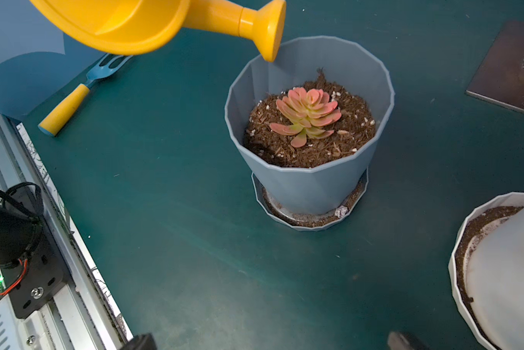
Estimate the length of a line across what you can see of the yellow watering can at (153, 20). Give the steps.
Physical size ~ 15.4 cm
Edge pixels: (44, 16), (283, 26)
Size in the image = sqrt((283 - 44)**2 + (26 - 16)**2) = 239 px
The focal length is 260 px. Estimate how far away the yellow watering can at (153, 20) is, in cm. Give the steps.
Depth = focal length * physical size / size in the image = 260 * 15.4 / 239 = 16.8 cm
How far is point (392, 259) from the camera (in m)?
0.276
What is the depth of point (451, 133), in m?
0.323
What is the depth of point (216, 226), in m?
0.328
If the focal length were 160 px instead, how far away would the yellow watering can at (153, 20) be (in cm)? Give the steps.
Depth = focal length * physical size / size in the image = 160 * 15.4 / 239 = 10.3 cm
